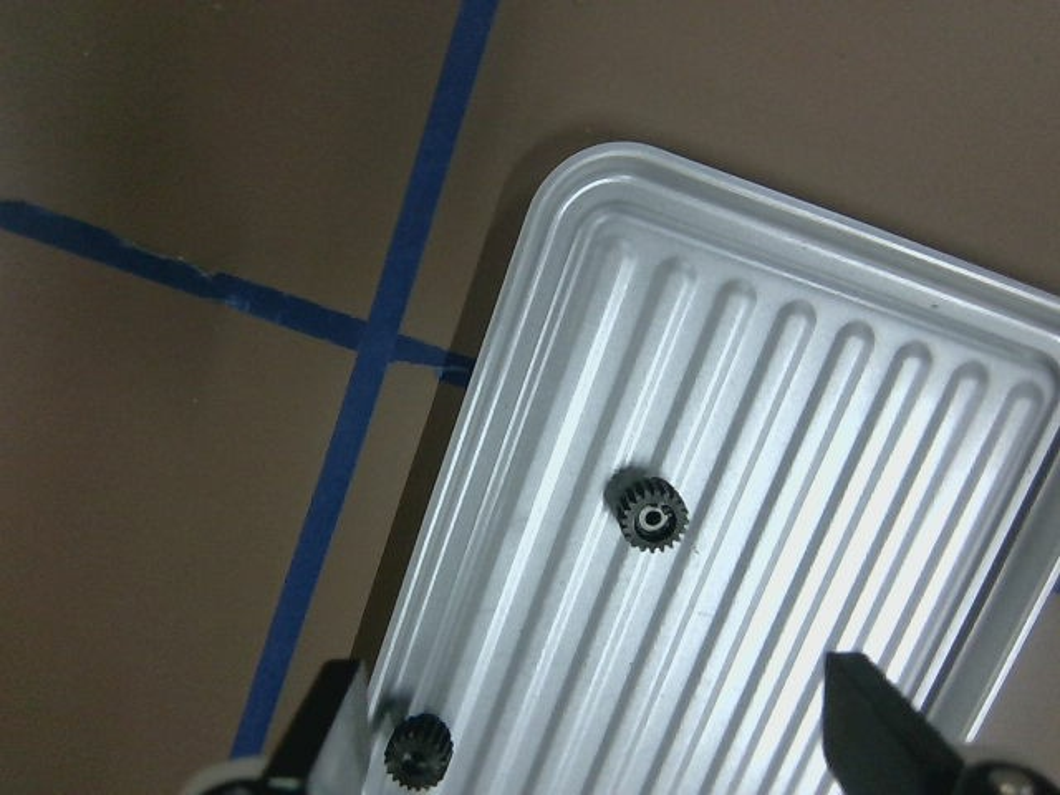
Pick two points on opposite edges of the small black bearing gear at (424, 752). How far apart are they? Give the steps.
Actual size ~ 2.1 cm
Endpoints: (389, 739), (448, 762)
Size in the image = sqrt((448 - 389)**2 + (762 - 739)**2) = 63 px
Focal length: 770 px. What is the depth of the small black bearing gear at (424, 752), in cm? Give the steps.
Distance = focal length * actual size / size in the image = 770 * 2.1 / 63 = 25.7 cm
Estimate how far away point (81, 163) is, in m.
0.222
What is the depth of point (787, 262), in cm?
23.1
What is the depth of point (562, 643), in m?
0.256
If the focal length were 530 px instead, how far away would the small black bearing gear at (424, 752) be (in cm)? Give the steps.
Distance = focal length * actual size / size in the image = 530 * 2.1 / 63 = 17.7 cm
